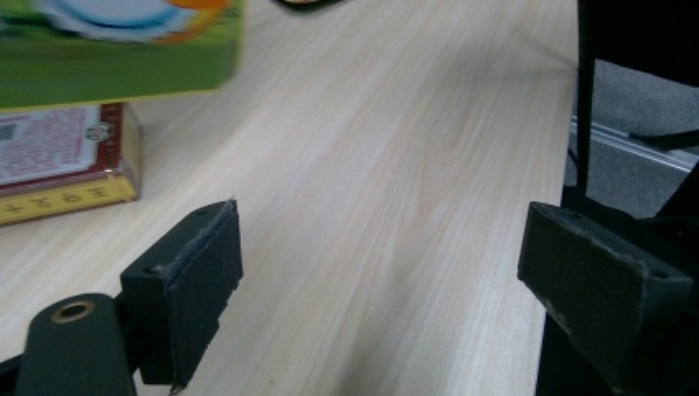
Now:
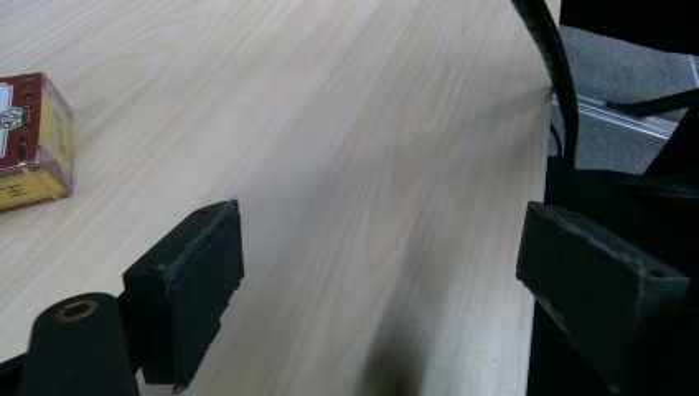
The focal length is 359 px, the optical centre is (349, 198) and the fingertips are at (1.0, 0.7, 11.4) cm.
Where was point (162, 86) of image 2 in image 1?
[216, 107]
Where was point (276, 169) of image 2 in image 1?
[315, 186]
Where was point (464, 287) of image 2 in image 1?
[480, 301]
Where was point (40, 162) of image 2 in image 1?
[122, 169]
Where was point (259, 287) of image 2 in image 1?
[297, 289]
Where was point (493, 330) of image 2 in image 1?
[506, 341]
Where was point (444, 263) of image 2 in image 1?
[464, 277]
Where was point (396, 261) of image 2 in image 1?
[420, 274]
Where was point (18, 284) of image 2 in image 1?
[98, 272]
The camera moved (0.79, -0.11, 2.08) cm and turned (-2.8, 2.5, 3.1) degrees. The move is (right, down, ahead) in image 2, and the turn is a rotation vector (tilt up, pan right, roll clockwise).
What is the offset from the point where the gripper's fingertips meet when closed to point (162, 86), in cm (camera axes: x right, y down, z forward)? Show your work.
Match in image 1: (216, 107)
Lens distortion: small
Without the rotation = (216, 107) rotated by (2.8, -2.5, -3.1) degrees = (191, 94)
Parallax in x = 191 - 162 = 29 px
Pixels from centre = 191 - 349 = -158 px
Depth = (focal length · move right - pixels from centre · move ahead) / parallax = (359 · 0.79 - (-158) · 2.08) / 29 = (283.61 - (-328.64)) / 29 = 612.25 / 29 = 21.1 cm
Right of the camera = (x - centre x) · depth / focal length = (162 - 349) · 21.1 / 359 = -11.0 cm
Down from the camera = (y - centre y) · depth / focal length = (86 - 198) · 21.1 / 359 = -6.6 cm
Offset = (right, down, depth) - fingertips = (-11.0, -6.6, 21.1) - (1.0, 0.7, 11.4) = (-12.0, -7.3, 9.7) cm
Between the fingers? no
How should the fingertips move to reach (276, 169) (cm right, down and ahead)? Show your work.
Match in image 1: (315, 186)
Lens distortion: small
Without the rotation = (315, 186) rotated by (2.8, -2.5, -3.1) degrees = (298, 171)
Parallax in x = 298 - 276 = 22 px
Pixels from centre = 298 - 349 = -51 px
Depth = (focal length · move right - pixels from centre · move ahead) / parallax = (359 · 0.79 - (-51) · 2.08) / 22 = (283.61 - (-106.08)) / 22 = 389.69 / 22 = 17.7 cm
Right of the camera = (x - centre x) · depth / focal length = (276 - 349) · 17.7 / 359 = -3.6 cm
Down from the camera = (y - centre y) · depth / focal length = (169 - 198) · 17.7 / 359 = -1.4 cm
Offset = (right, down, depth) - fingertips = (-3.6, -1.4, 17.7) - (1.0, 0.7, 11.4) = (-4.6, -2.1, 6.3) cm
Between the fingers? no
